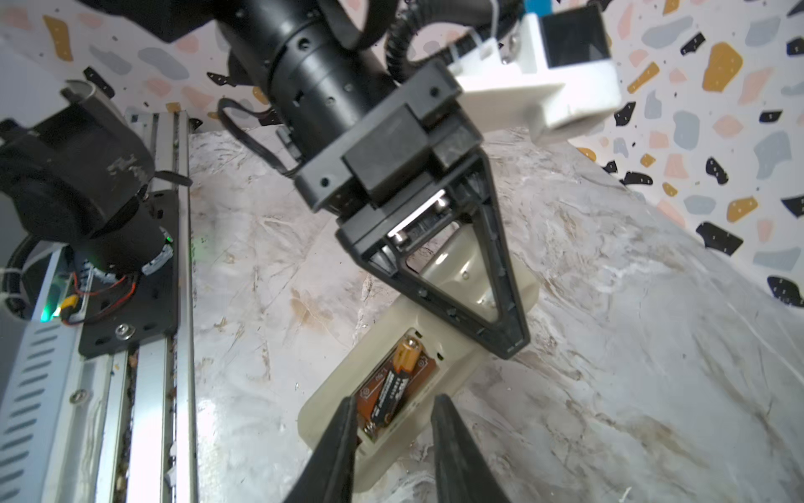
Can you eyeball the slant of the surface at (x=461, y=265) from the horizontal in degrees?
31 degrees

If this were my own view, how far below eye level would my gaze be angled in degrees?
49 degrees

